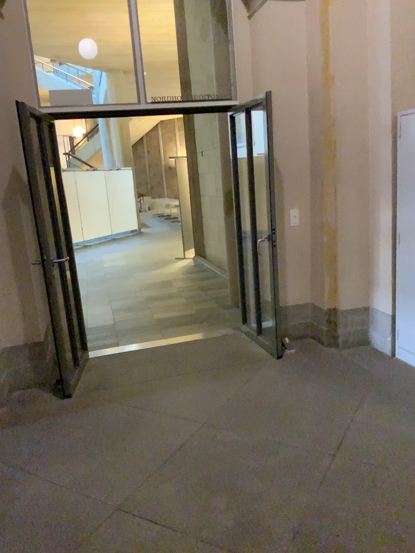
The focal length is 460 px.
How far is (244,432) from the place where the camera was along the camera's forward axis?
281cm

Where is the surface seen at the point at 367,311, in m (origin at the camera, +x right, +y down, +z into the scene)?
(1.38, 0.35, 3.95)

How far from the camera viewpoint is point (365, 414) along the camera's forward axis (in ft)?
9.42

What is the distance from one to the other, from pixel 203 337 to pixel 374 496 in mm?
2478

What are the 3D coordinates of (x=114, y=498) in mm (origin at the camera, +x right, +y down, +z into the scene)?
(-461, 1147, 2311)

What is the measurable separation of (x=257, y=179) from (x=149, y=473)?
259 centimetres

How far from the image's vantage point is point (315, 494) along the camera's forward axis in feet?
7.29

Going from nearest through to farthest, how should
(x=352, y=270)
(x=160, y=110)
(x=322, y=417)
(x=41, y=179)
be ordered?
(x=322, y=417) < (x=41, y=179) < (x=352, y=270) < (x=160, y=110)

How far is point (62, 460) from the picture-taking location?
2678mm

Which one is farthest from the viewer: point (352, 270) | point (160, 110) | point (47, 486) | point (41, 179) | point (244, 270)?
point (244, 270)

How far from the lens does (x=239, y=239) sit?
461 centimetres

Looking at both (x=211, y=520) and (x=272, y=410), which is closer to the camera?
(x=211, y=520)

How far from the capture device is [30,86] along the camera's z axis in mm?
3648

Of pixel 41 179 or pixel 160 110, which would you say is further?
pixel 160 110

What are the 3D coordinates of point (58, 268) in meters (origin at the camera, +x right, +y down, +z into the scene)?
(-1.09, -0.02, 3.39)

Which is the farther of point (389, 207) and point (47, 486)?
point (389, 207)

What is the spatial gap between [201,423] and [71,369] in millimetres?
1448

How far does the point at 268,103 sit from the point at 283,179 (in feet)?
2.12

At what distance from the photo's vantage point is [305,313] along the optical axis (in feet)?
14.1

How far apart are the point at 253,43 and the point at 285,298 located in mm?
2312

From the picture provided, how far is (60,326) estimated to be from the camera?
134 inches

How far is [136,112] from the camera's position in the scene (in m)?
4.04

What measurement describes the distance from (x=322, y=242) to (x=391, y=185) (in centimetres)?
75
